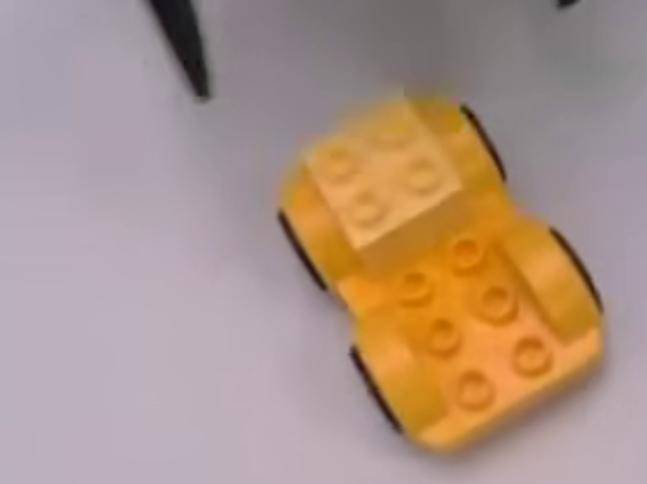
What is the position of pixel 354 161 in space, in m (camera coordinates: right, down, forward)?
(0.008, -0.021, 0.235)

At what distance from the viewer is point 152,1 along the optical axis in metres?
0.214

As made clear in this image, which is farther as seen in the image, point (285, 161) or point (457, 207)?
point (285, 161)

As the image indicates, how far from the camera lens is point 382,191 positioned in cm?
22.7

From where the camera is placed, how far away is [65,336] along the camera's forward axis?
0.936 feet

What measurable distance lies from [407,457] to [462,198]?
6.9 cm

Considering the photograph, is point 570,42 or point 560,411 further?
point 570,42

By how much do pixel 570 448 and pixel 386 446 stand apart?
0.048m

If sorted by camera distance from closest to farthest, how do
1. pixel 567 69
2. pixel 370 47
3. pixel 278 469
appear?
pixel 278 469 → pixel 567 69 → pixel 370 47

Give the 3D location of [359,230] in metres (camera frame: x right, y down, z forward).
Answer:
(0.009, -0.003, 0.226)

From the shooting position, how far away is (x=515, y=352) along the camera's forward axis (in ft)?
0.701

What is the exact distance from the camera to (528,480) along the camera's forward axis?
0.721 ft

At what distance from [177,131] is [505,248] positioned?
0.132 m

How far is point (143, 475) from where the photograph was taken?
25.5 cm

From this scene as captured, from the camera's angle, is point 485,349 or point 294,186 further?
point 294,186

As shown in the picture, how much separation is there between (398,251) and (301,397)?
52 mm

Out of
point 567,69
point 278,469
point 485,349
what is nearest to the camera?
point 485,349

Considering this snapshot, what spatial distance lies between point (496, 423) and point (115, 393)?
0.383 ft

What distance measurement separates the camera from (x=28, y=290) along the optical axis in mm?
298

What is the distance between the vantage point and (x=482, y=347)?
0.219 m

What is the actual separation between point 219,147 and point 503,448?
13.6 centimetres

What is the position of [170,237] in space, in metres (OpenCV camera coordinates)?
(-0.048, -0.001, 0.289)

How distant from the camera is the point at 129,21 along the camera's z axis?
0.338 meters
